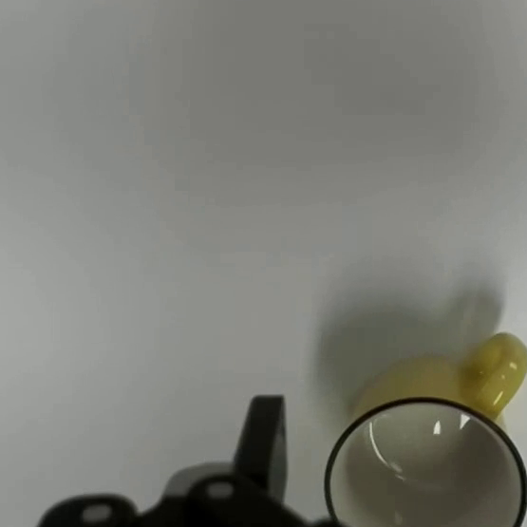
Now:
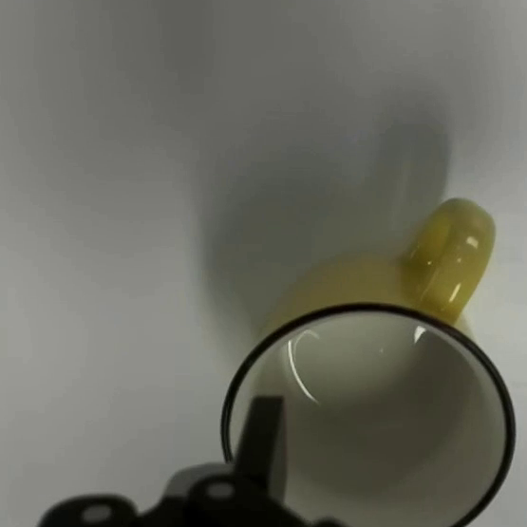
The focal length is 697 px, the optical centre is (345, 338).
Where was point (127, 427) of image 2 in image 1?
hidden
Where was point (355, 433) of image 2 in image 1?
[411, 492]
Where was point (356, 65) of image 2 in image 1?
[445, 238]
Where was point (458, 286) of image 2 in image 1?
[500, 393]
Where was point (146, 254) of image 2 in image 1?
[280, 344]
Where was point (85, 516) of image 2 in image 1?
on the gripper
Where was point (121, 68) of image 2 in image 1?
[287, 222]
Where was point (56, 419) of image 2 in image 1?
[192, 453]
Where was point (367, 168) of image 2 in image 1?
[443, 305]
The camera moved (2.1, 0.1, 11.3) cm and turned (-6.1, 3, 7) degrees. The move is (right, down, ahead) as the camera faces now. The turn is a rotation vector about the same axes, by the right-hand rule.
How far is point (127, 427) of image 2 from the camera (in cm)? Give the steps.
In image 1: hidden, so can't triangulate
Depth by eye ≈ 31.2 cm
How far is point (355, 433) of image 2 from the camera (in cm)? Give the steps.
In image 1: (411, 492)
Lens distortion: small
Corrected for the turn = (411, 492) rotated by (6.1, -3, -7) degrees = (387, 409)
Parallax in x = 387 - 355 = 32 px
Pixels from centre = 387 - 345 = 42 px
Depth = (focal length × move right - pixels from centre × move ahead) / parallax = (697 × 2.1 - 42 × 11.3) / 32 = (1463.7 - 474.6) / 32 = 989.1 / 32 = 30.9 cm
